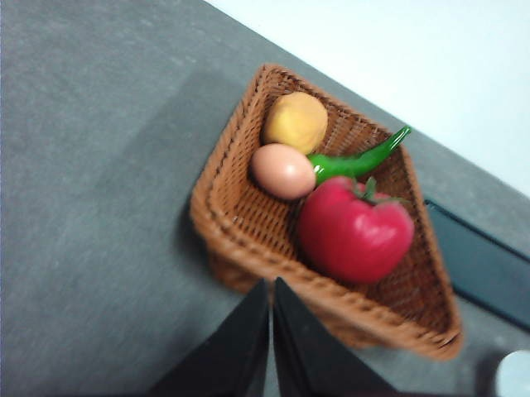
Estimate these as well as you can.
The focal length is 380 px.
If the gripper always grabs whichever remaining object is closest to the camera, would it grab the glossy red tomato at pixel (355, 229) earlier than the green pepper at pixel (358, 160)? yes
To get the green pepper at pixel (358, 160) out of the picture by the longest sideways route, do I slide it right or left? left
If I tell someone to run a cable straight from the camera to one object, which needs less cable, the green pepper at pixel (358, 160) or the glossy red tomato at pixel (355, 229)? the glossy red tomato
